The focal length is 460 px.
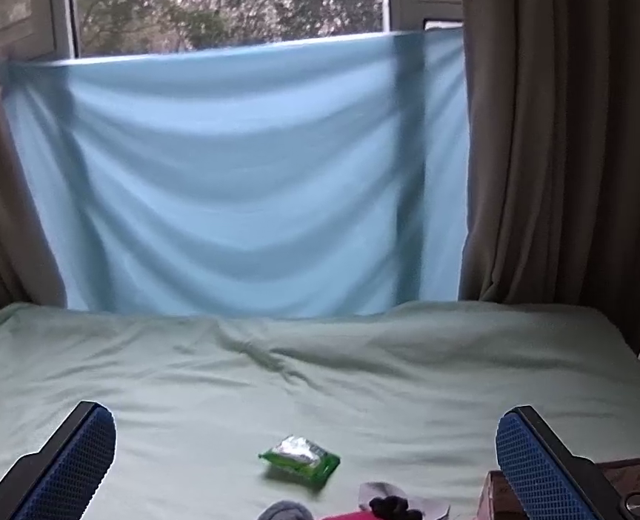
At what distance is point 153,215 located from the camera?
118.8 centimetres

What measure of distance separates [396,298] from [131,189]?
79.7cm

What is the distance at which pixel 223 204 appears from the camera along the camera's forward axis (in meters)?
1.17

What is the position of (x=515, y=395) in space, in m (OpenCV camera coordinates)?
(0.361, 0.245, 0.754)

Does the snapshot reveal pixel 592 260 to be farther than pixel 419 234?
No

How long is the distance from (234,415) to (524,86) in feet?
2.68

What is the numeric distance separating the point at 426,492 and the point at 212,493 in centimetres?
32.6

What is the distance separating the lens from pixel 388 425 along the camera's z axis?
0.73m

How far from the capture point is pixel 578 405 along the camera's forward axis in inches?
27.74

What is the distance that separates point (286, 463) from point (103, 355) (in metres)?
0.54

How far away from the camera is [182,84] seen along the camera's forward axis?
1038mm

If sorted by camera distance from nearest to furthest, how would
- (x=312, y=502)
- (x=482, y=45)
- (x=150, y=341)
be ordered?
(x=312, y=502) → (x=482, y=45) → (x=150, y=341)

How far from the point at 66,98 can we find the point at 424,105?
0.94m

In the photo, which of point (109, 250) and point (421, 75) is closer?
point (421, 75)

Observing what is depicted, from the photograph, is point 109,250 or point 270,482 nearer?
point 270,482

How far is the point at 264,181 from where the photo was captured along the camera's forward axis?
113.6 centimetres

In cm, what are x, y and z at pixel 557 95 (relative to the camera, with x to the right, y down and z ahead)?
(47.5, -33.4, 78.2)

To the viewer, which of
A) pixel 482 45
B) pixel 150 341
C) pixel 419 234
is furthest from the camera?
pixel 419 234

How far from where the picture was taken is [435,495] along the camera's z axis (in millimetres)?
599

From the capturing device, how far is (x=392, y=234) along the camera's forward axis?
3.872 feet

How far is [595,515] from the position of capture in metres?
0.07

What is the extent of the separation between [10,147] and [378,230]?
1.03 m

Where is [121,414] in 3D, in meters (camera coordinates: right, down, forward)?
(-0.377, 0.290, 0.769)
